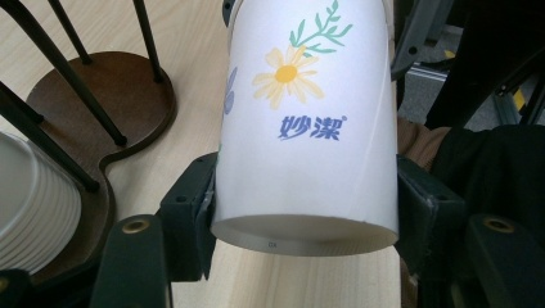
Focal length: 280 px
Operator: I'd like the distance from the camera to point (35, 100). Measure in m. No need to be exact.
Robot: Its depth is about 0.21 metres.
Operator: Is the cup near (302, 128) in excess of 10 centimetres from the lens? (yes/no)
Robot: No
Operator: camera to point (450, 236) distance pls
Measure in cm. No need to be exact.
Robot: The camera is 6 centimetres from point (450, 236).
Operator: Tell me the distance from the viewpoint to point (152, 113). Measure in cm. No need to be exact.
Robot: The camera is 22 centimetres from point (152, 113).
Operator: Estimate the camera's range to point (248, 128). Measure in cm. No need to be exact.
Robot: The camera is 7 centimetres from point (248, 128).
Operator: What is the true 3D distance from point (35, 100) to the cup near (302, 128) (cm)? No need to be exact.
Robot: Estimated: 24 centimetres.
